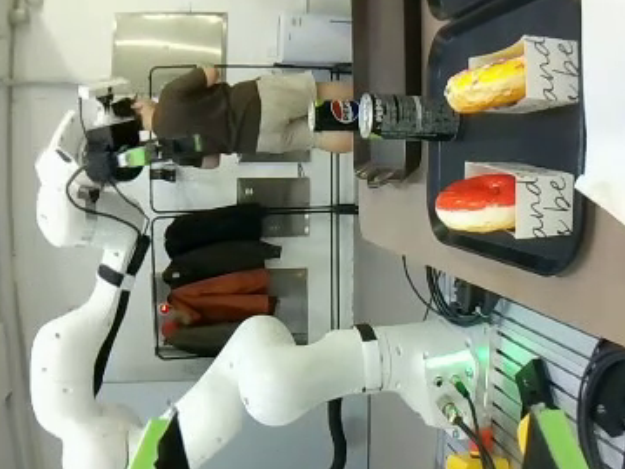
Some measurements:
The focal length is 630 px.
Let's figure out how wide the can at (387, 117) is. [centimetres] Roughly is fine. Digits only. 5
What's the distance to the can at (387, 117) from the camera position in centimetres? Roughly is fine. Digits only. 70
